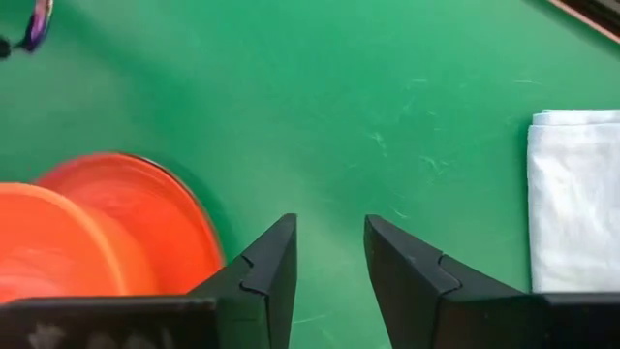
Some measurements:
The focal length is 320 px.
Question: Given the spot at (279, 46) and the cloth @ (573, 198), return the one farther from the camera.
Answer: The spot at (279, 46).

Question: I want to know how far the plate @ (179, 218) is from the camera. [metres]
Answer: About 0.294 metres.

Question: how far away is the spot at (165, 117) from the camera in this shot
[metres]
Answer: About 0.325 metres.

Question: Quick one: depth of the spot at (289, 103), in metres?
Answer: About 0.304 metres.

